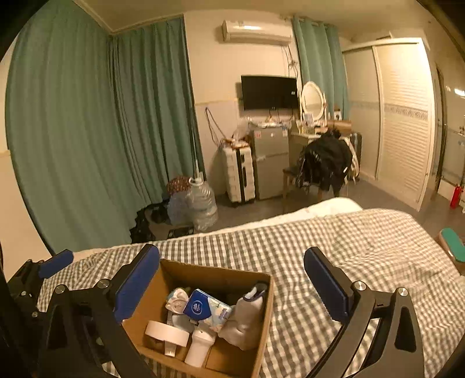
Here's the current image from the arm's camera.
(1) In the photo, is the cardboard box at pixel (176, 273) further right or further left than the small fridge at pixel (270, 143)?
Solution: left
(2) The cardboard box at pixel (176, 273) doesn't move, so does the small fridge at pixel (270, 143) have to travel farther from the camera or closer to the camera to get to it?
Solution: closer
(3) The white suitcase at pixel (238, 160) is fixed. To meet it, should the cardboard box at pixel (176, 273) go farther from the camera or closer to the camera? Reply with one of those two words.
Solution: farther
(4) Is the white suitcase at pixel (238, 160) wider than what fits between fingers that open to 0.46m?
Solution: no
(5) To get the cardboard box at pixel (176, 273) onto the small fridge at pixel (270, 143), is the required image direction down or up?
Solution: up
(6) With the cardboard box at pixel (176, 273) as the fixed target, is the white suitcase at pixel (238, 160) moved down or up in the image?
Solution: down
